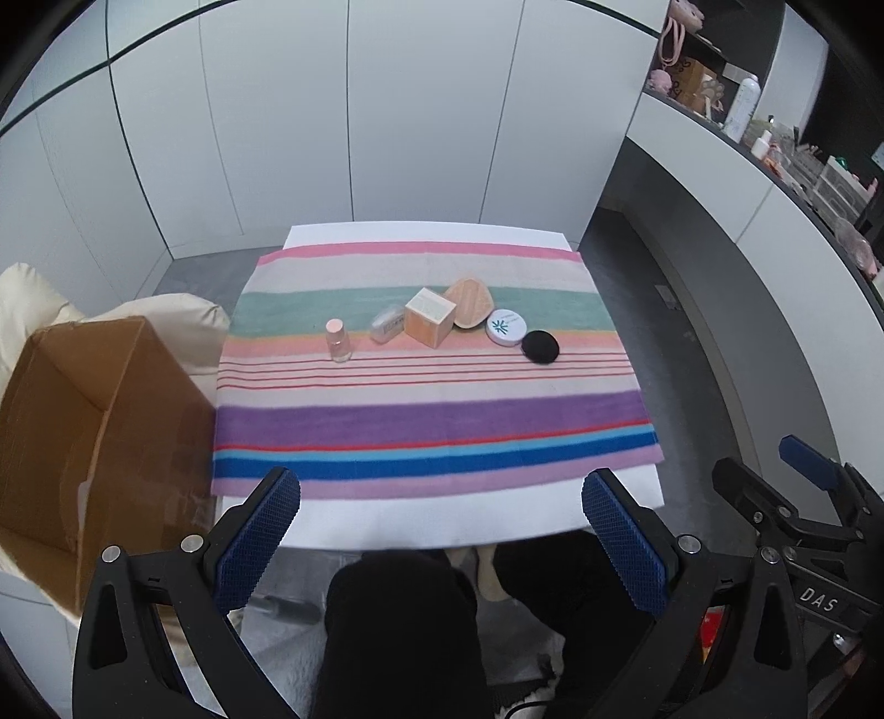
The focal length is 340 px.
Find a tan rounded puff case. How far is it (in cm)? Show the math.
Position in the image: (470, 303)
Edge pixels: (460, 280), (479, 324)
Apparent size = √((479 − 460)² + (324 − 280)²) = 48 px
Physical size ≈ 6.5 cm
Depth = focal length × physical size ÷ apparent size = 340 × 6.5 ÷ 48 = 46.0 cm
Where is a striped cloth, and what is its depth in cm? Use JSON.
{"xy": [431, 410], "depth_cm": 40.0}
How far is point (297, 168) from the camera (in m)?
0.925
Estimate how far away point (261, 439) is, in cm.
35.5
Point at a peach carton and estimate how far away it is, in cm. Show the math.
Position in the image: (430, 317)
Edge pixels: (415, 340), (440, 296)
Apparent size = √((440 − 415)² + (340 − 296)²) = 51 px
Physical size ≈ 6.5 cm
Depth = focal length × physical size ÷ apparent size = 340 × 6.5 ÷ 51 = 43.3 cm
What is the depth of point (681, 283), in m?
1.277
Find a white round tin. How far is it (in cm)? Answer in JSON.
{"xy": [506, 328], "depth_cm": 45.6}
